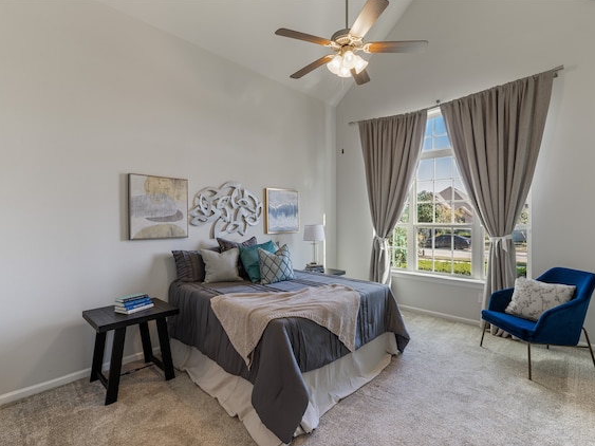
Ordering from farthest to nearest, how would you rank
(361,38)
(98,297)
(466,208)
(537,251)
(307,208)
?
1. (307,208)
2. (466,208)
3. (537,251)
4. (98,297)
5. (361,38)

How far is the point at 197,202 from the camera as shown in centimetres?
337

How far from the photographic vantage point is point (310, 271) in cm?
403

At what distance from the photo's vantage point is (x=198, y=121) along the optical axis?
11.1 feet

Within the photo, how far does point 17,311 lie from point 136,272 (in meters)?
0.86

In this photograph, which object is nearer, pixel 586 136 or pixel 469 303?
pixel 586 136

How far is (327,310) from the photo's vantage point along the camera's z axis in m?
2.26

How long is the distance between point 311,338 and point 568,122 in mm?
3308

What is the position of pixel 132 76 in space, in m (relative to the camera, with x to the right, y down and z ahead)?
(-1.55, -1.38, 2.91)

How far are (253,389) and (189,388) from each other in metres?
0.76

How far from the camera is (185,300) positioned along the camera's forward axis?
111 inches

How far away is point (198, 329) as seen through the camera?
261 cm

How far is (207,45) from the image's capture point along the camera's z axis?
3420mm

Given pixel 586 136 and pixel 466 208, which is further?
pixel 466 208

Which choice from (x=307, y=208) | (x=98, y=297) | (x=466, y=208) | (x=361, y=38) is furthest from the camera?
(x=307, y=208)

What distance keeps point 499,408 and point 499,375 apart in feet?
1.69

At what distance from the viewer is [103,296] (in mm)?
2742

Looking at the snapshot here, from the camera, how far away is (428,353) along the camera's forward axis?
2970mm

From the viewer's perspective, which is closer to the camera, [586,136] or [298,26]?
[586,136]

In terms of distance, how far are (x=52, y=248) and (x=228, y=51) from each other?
8.92 ft

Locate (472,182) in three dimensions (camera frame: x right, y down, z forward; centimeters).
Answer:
(205, -47, 353)

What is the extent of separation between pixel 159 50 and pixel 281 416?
3.40 meters

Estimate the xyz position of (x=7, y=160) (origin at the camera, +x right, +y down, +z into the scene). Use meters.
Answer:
(-2.13, -0.46, 2.28)
